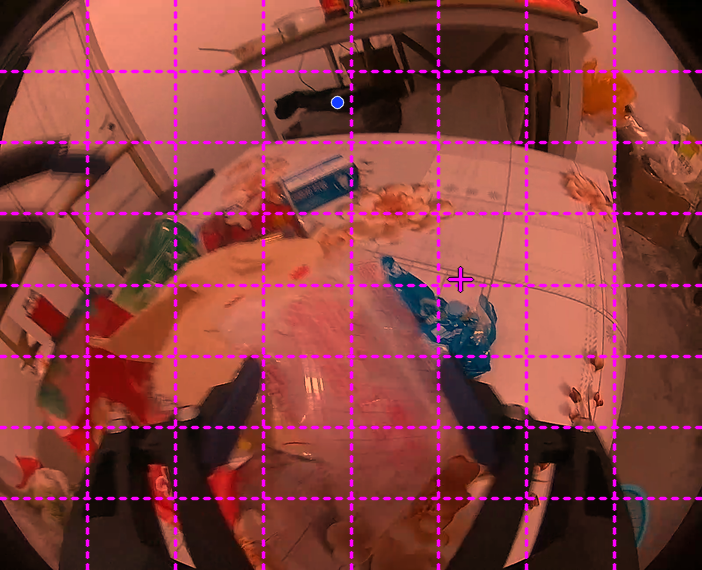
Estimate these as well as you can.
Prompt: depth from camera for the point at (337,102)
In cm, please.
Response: The depth is 79.7 centimeters.

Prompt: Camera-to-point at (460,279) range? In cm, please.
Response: 18.7 centimeters.

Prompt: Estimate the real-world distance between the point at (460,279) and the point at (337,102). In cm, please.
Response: That's roughly 90.8 centimeters.

